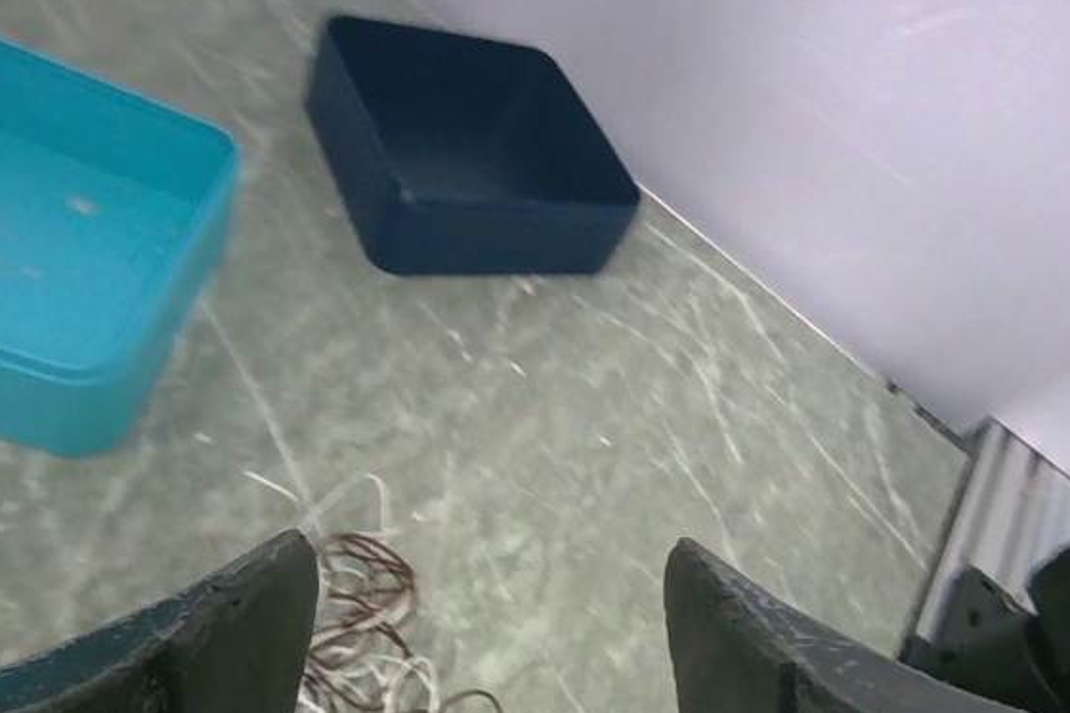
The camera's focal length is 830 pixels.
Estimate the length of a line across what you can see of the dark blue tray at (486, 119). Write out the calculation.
Real size ≈ 21.5 cm
Opposite edges: (317, 135), (637, 188)
Apparent size = √((637 − 317)² + (188 − 135)²) = 324 px
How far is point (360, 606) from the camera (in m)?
0.37
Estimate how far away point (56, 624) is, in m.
0.32
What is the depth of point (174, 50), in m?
0.55
